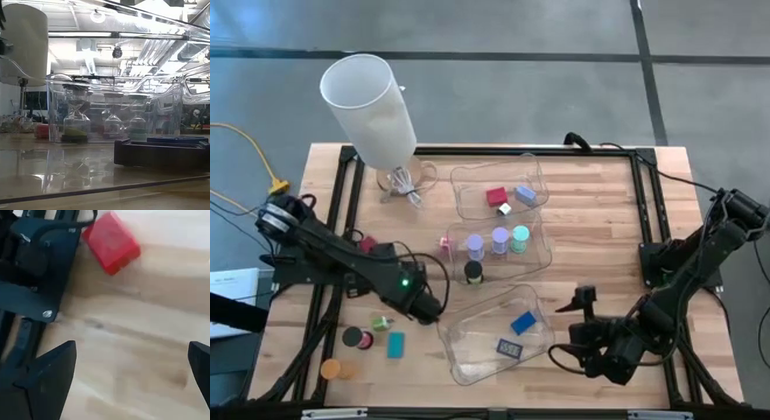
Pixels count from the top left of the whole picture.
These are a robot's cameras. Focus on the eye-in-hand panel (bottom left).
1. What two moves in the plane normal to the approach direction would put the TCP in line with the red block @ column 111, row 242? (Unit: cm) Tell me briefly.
Jog 1.3 centimeters to the left and 6.1 centimeters up.
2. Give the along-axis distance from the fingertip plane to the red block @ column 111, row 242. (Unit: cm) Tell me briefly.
12.1 centimeters ahead.
